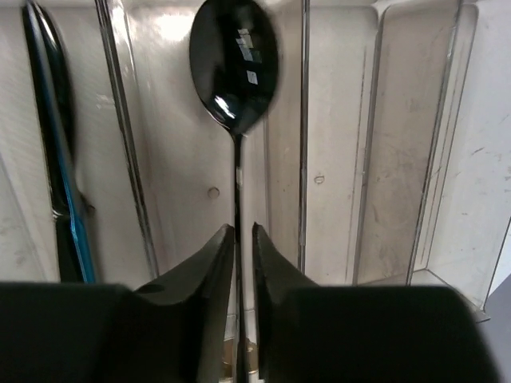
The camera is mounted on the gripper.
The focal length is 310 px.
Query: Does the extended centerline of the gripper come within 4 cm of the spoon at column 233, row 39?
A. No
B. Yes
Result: A.
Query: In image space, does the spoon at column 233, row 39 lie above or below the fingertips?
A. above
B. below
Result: A.
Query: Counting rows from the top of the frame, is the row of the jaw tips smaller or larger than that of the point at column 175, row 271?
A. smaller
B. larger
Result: A.
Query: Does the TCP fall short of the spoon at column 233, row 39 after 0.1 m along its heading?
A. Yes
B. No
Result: B.
